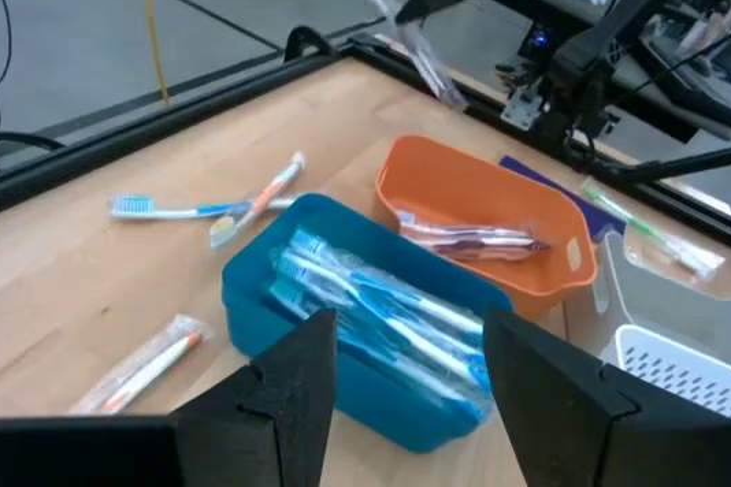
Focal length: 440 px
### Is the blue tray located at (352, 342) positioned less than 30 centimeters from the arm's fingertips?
Yes.

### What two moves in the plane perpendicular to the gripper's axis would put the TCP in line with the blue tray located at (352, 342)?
2.1 centimeters left, 10.6 centimeters down.

